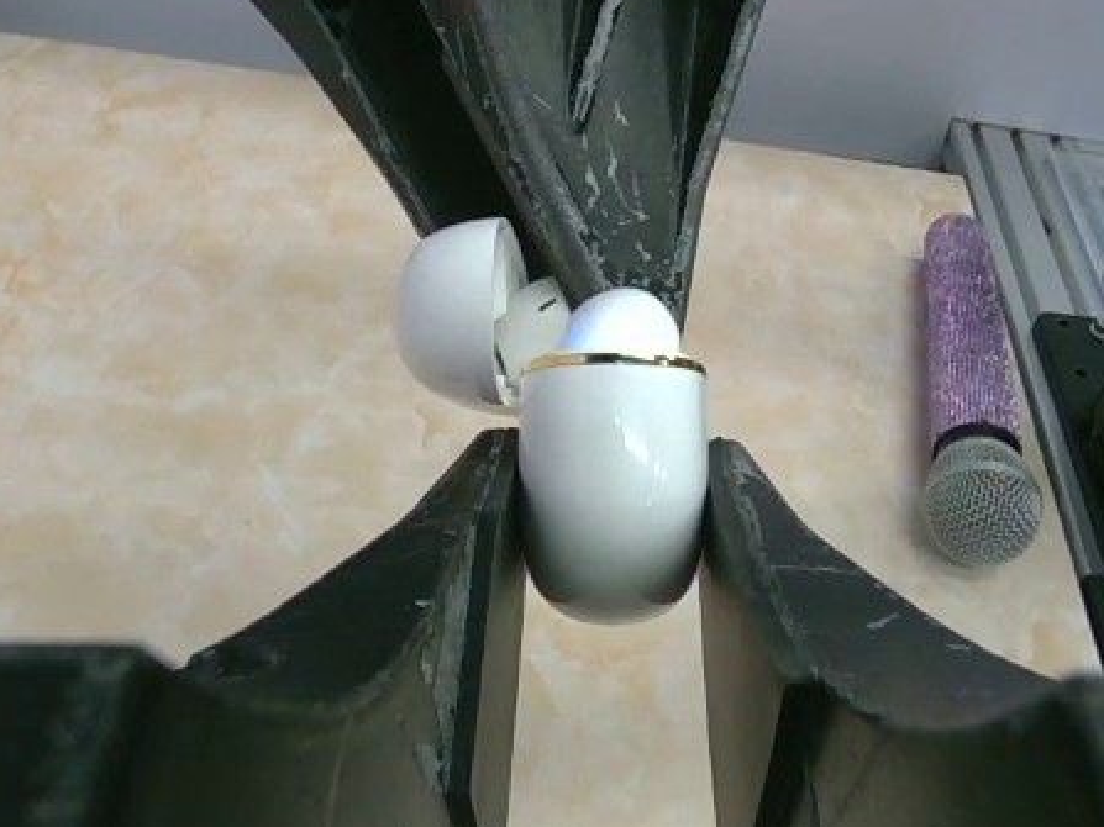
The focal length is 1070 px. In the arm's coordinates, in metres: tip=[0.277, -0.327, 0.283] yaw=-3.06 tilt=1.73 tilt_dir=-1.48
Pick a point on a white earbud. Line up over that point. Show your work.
White earbud: pixel (593, 376)
Going straight down, the gripper lands at: (607, 466)
Gap right in the picture ≈ -0.004 m
Gap up in the picture ≈ -0.015 m (measured in the arm's xy plane; from this camera angle, the point appears above the landing spot)
Picture right, in the arm's axes = (cos(yaw), sin(yaw)) = (cos(-3.06), sin(-3.06)) = (-0.997, -0.082)
Picture up, in the arm's axes = (-sin(yaw), cos(yaw)) = (0.082, -0.997)
Move = gap right * picture right + gap up * picture up = -0.004 * (-0.997, -0.082) + (-0.015) * (0.082, -0.997) = (0.003, 0.015) m
Goal = tip + move = (0.277, -0.327) + (0.003, 0.015) = (0.280, -0.312) m
Length of the move = sqrt(0.003^2 + 0.015^2) = 0.015 m
Lined up before moving (within 0.02 m)? 0.015 < 0.02, so yes
